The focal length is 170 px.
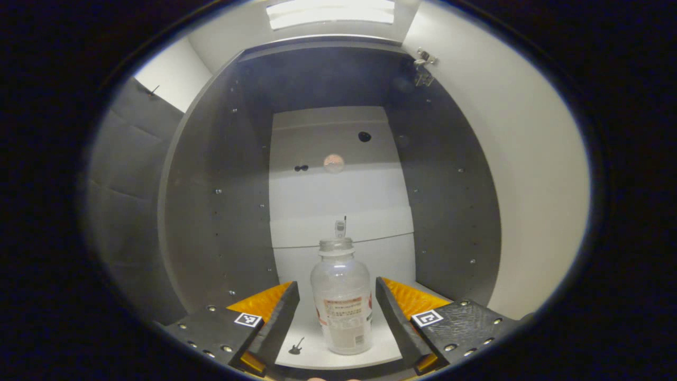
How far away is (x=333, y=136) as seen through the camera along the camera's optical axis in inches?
19.00

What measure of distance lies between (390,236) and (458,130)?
330mm

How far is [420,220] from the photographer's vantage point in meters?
0.375

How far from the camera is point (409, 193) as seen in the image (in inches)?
16.88

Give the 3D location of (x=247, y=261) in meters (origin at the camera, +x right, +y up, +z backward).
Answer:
(-0.164, -0.143, -0.253)

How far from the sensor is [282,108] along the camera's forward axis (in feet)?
1.559

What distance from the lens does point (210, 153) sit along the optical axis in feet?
0.615

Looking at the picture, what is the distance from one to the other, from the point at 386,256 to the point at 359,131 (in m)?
0.421

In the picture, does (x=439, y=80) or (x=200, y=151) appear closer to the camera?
(x=200, y=151)

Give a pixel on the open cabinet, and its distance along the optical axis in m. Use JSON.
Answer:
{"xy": [222, 200], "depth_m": 0.214}

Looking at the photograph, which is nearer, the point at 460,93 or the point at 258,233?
the point at 460,93

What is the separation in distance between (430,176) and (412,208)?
5.29 inches

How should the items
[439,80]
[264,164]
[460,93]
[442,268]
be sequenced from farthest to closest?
[264,164] → [442,268] → [439,80] → [460,93]

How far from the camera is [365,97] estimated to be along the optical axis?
0.456m

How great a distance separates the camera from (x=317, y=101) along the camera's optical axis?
465 millimetres

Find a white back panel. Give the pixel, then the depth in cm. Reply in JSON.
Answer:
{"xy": [338, 185], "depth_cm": 44.5}

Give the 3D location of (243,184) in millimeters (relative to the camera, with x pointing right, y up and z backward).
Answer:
(-182, 18, -293)

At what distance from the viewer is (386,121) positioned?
505 millimetres

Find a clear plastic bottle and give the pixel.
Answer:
(343,296)

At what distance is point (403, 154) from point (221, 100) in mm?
450
